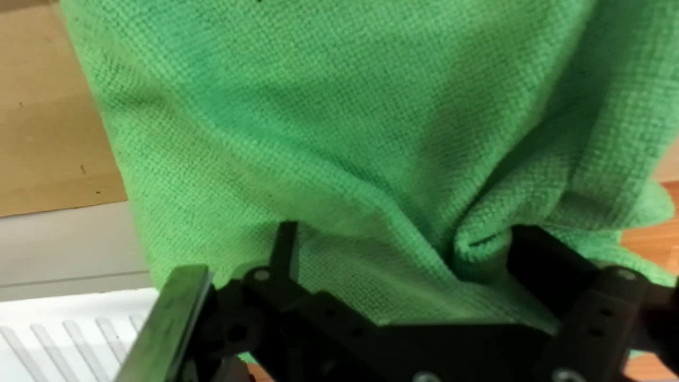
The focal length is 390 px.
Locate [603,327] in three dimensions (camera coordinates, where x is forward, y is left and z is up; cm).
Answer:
(8.5, -5.7, -2.9)

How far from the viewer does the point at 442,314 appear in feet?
0.480

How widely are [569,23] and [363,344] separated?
4.61 inches

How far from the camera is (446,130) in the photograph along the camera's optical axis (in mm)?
147

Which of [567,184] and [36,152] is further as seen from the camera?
[36,152]

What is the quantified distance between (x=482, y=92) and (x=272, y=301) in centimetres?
10.1

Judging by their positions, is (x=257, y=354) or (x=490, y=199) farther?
(x=490, y=199)

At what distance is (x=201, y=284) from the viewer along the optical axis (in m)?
0.107

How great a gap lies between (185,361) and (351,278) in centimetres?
8.1

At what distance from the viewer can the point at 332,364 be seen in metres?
0.081

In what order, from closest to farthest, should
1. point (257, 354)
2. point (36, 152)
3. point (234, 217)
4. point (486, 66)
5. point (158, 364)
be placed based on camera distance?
point (158, 364), point (257, 354), point (486, 66), point (234, 217), point (36, 152)

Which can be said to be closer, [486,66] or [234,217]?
[486,66]

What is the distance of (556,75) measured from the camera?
0.432 feet

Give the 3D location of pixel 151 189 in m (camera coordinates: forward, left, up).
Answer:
(0.153, 0.074, 0.001)

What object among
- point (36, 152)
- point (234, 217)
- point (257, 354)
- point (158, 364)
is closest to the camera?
point (158, 364)

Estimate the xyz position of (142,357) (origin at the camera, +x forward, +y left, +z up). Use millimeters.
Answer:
(82, 42, -35)

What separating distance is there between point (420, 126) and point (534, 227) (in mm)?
57

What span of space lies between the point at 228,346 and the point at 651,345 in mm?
123

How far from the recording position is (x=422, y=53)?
0.441ft

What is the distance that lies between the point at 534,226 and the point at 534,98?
4.7 centimetres

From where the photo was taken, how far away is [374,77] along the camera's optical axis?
137 millimetres

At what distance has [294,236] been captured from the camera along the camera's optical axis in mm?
140

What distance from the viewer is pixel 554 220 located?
144mm
